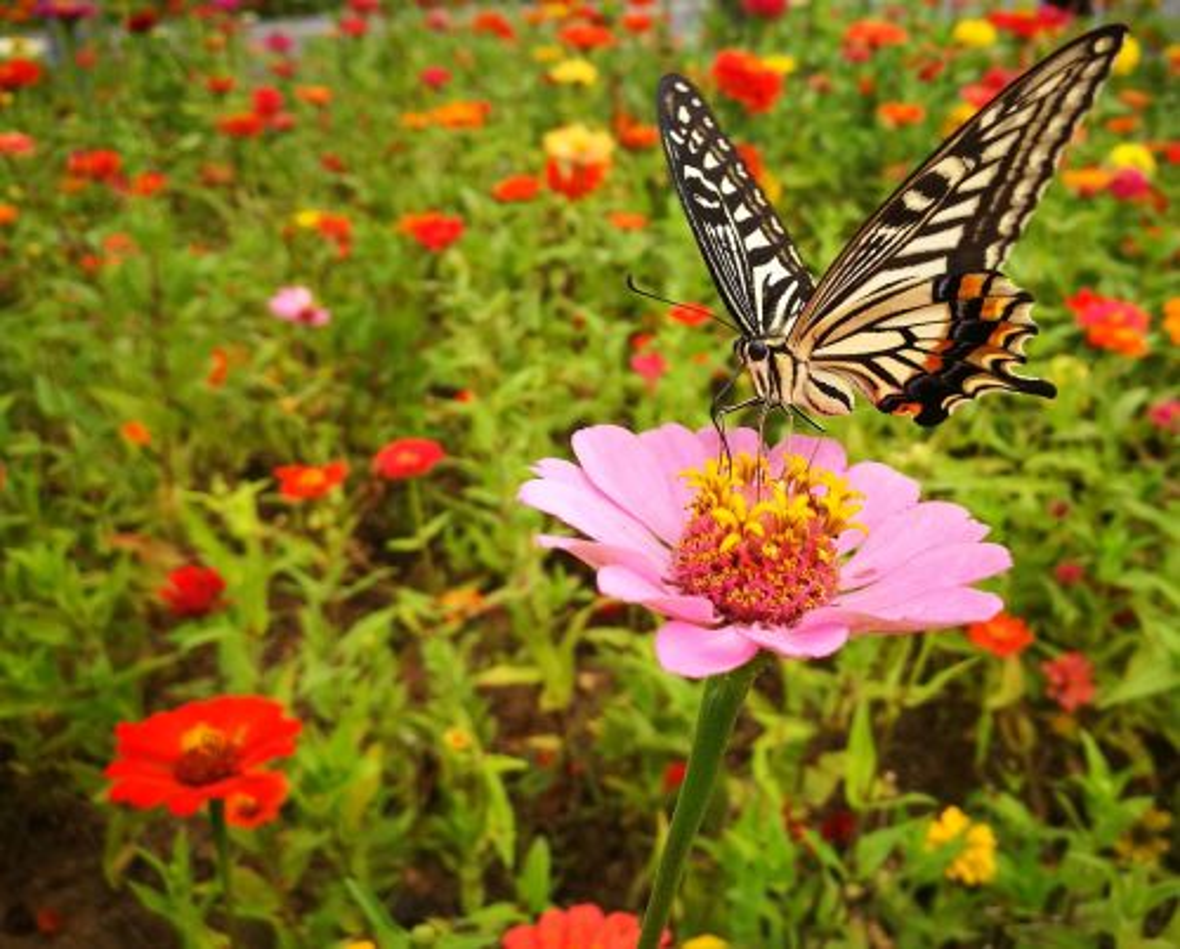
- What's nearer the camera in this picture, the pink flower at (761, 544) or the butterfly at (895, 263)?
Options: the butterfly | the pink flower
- the pink flower
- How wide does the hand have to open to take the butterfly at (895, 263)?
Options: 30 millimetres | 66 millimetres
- 66 millimetres
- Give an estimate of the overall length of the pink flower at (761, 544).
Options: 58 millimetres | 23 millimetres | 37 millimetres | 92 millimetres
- 58 millimetres
